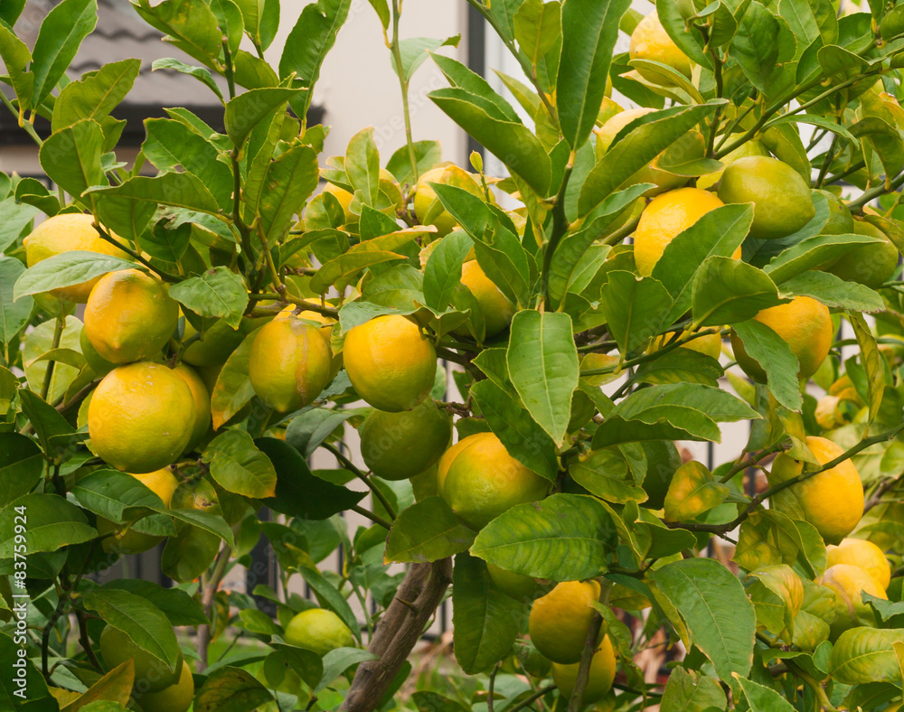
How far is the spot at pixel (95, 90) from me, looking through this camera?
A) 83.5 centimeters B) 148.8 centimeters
A) 83.5 centimeters
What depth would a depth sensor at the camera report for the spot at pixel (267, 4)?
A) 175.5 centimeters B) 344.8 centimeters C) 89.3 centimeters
C) 89.3 centimeters
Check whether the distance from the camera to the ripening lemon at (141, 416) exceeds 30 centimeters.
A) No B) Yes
B) Yes
